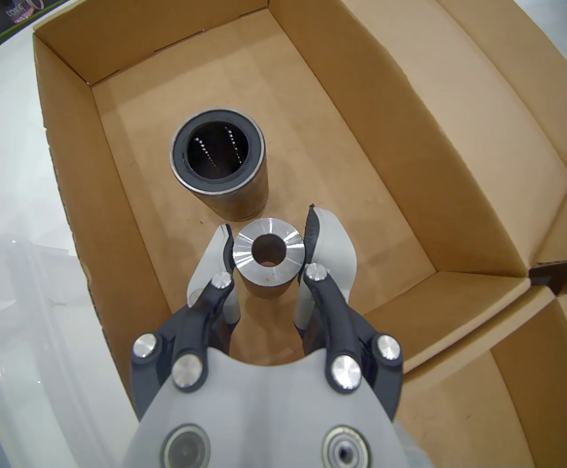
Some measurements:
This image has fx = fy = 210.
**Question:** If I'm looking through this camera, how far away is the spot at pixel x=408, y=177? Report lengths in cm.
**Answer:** 15.0 centimetres.

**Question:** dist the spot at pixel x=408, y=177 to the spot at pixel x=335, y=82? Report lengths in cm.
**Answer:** 10.0 centimetres.

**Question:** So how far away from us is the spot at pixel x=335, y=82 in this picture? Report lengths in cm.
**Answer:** 17.3 centimetres.

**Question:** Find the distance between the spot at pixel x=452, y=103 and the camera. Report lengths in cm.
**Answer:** 12.4 centimetres.

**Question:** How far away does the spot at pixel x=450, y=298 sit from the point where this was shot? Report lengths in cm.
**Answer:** 12.1 centimetres.

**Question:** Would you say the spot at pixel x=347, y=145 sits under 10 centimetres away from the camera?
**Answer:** No.

